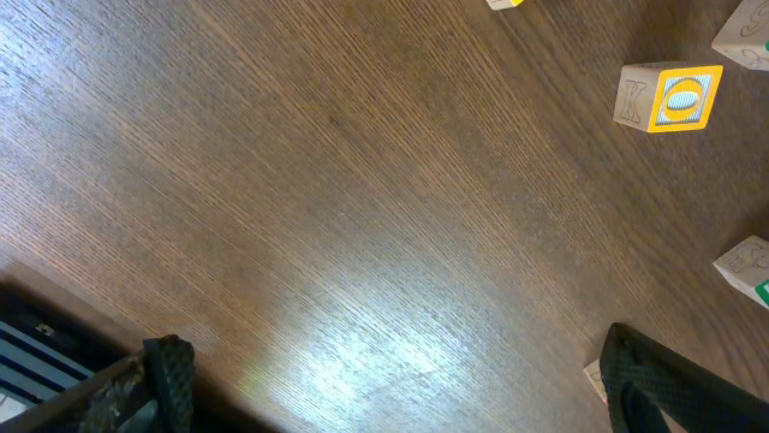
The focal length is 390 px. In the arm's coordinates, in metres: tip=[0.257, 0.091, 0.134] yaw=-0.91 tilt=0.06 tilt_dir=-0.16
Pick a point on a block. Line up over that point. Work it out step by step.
Block: at (666, 92)
Where the gripper would land: (373, 173)
Gap right in the image ≈ 0.141 m
Gap up in the image ≈ 0.051 m
Image right, in the arm's axes = (cos(yaw), sin(yaw)) = (cos(-0.91), sin(-0.91)) = (0.614, -0.790)
Image up, in the arm's axes = (-sin(yaw), cos(yaw)) = (0.790, 0.614)
Move = gap right × image right + gap up × image up = 0.141 × (0.614, -0.790) + 0.051 × (0.790, 0.614) = (0.127, -0.080) m
Goal = tip + move = (0.257, 0.091) + (0.127, -0.080) = (0.384, 0.011) m
Length of the move = √(0.127² + (-0.080)²) = 0.150 m
Already lined up (within 0.02 m)? 0.150 ≥ 0.02, so no
